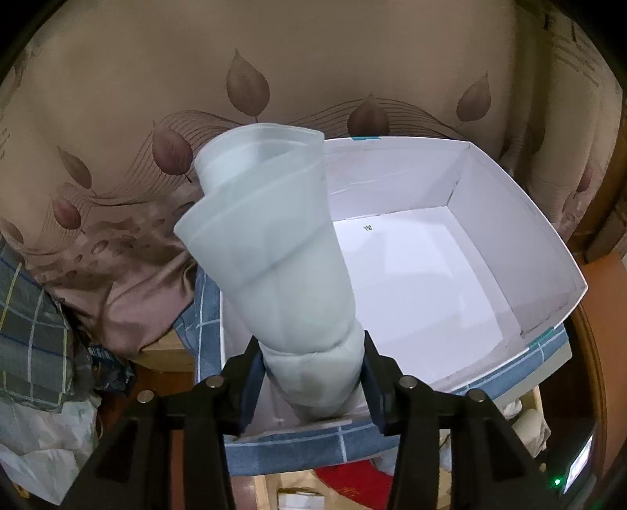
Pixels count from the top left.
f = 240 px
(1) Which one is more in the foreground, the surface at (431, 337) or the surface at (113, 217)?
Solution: the surface at (431, 337)
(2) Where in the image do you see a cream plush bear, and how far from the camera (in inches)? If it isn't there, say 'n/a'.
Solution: n/a
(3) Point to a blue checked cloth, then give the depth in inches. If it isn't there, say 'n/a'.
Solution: (306, 447), 6.0 in
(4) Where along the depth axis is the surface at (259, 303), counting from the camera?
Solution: 3.1 in
